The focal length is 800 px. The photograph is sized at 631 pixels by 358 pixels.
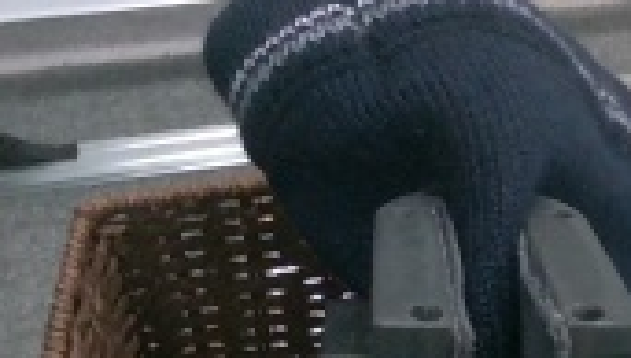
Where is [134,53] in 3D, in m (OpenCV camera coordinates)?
(-0.320, -0.224, 1.487)

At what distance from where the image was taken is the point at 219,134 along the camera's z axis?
1.33m

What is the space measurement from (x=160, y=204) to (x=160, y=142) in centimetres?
108.0

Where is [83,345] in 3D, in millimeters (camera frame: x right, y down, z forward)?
(-68, 49, 242)

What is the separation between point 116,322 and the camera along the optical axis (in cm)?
27.9

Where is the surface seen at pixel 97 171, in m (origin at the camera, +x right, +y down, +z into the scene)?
(-0.337, -0.010, 1.295)

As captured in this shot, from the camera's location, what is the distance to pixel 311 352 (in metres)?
0.34

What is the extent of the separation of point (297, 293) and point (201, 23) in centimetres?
123.3

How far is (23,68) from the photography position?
1.47 metres

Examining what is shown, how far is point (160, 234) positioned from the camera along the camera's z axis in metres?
0.28

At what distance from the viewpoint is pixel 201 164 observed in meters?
1.29

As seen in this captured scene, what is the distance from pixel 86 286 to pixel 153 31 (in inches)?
50.19

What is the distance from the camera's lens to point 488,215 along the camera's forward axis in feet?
0.29

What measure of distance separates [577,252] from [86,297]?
19.5cm

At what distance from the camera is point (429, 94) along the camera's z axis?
0.09 m

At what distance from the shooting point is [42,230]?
47.94 inches
